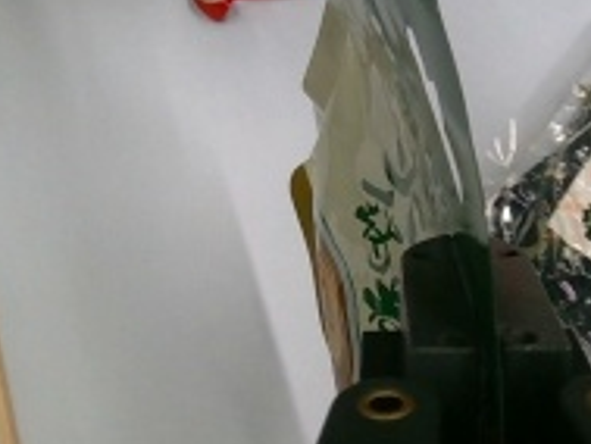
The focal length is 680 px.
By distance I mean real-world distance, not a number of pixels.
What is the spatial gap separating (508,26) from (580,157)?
0.280 ft

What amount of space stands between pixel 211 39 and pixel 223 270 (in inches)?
4.58

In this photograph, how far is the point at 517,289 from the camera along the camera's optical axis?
0.088 m

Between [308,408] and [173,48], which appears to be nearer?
[308,408]

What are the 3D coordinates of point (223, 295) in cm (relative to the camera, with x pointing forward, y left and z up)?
(30.5, 3.0, -3.2)

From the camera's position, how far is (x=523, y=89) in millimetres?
329

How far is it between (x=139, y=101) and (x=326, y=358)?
5.88 inches

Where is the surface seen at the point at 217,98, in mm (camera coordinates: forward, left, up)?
(334, 35, 58)

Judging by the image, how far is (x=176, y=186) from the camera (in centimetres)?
32.2

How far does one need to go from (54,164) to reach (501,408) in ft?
0.953

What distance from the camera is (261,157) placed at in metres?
0.324

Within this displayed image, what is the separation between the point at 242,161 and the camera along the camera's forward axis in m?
0.324

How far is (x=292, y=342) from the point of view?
297mm

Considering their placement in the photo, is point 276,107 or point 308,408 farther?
point 276,107

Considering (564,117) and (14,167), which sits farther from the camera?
(14,167)

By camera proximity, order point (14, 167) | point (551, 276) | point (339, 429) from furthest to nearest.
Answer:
point (14, 167), point (551, 276), point (339, 429)

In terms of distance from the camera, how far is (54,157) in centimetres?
33.0

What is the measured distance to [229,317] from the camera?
0.302 meters

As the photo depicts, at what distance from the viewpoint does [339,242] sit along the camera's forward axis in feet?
0.550

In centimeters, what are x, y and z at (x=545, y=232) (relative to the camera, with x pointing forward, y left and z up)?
(28.7, -11.0, -0.5)

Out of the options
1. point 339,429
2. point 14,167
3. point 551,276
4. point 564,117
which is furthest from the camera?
point 14,167

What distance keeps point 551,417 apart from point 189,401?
0.786 feet

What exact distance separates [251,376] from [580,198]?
164 mm
